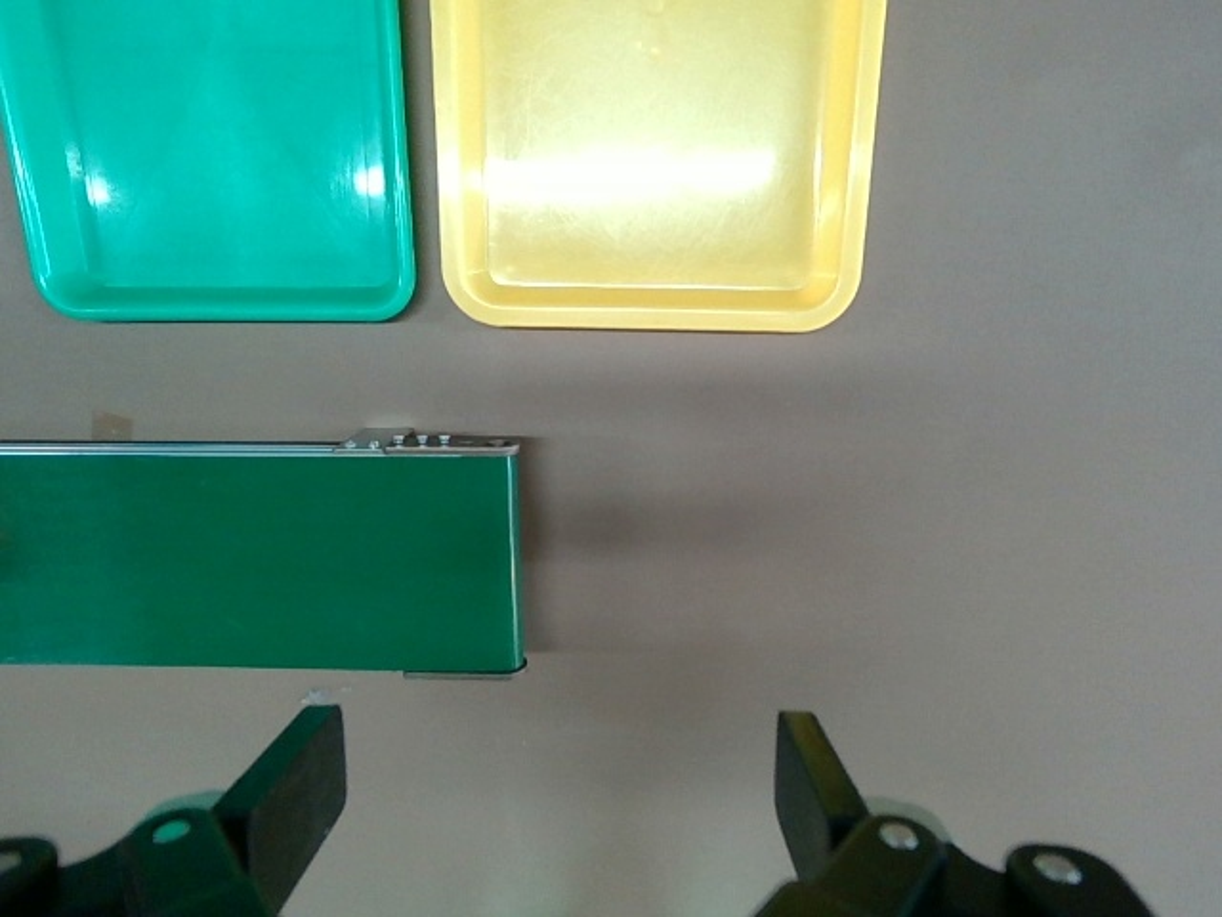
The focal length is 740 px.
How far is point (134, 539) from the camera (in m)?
0.48
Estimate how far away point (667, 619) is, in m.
0.56
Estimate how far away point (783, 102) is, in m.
0.46
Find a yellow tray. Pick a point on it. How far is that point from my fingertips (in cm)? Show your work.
Where the fingertips would meet: pixel (567, 730), depth: about 16.4 cm
Yellow tray: pixel (659, 155), depth: about 47.4 cm
Ahead = object depth - fingertip depth = 47.4 - 16.4 = 31.0 cm
Right of the fingertips: about 3.9 cm
Down from the fingertips: about -25.7 cm
Total distance = sqrt(ahead^2 + right^2 + down^2) = sqrt(31.0^2 + 3.9^2 + (-25.7)^2) = 40.5 cm
